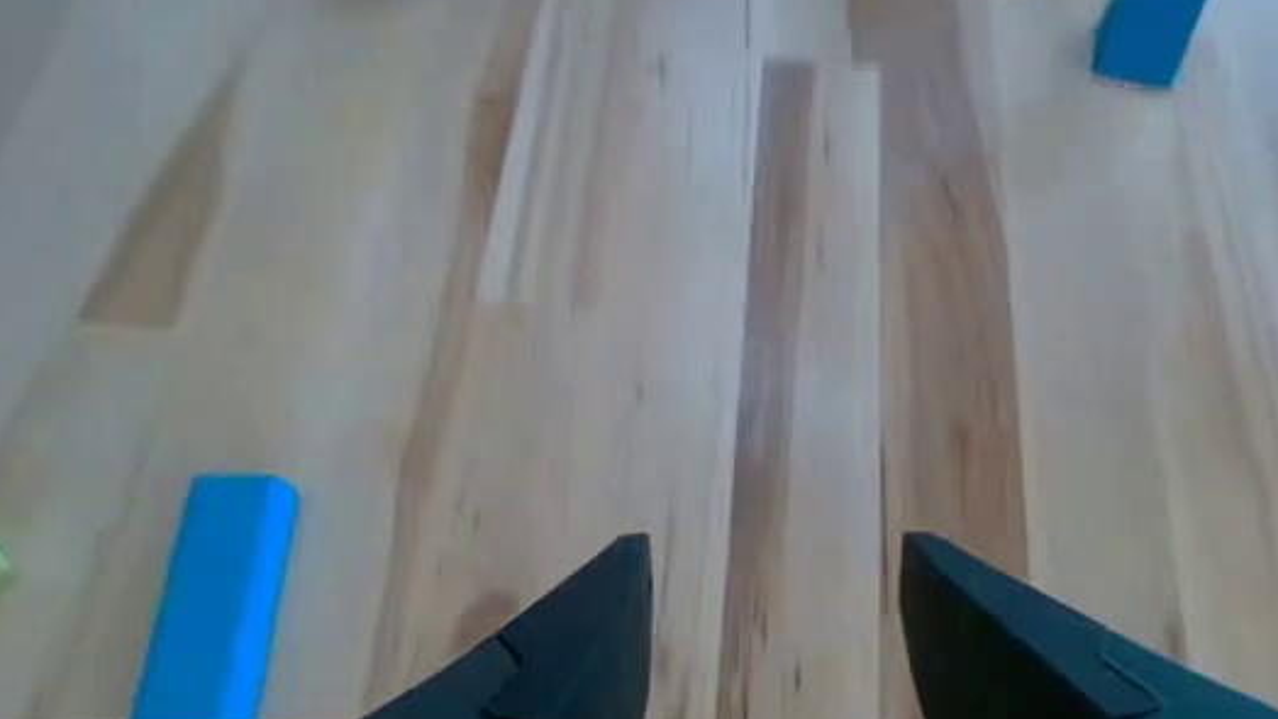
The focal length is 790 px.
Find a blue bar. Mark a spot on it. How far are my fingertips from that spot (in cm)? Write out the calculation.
Where the fingertips would meet: at (783, 567), depth ~ 10.9 cm
Blue bar: at (213, 630), depth ~ 20.2 cm
Ahead = object depth - fingertip depth = 20.2 - 10.9 = 9.3 cm
Right of the fingertips ~ -13.8 cm
Down from the fingertips ~ 3.3 cm
Straight-line distance = sqrt(ahead**2 + right**2 + down**2) = sqrt(9.3**2 + (-13.8)**2 + 3.3**2) = 17.0 cm
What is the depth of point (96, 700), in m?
0.21
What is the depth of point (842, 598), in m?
0.23
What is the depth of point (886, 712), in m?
0.21
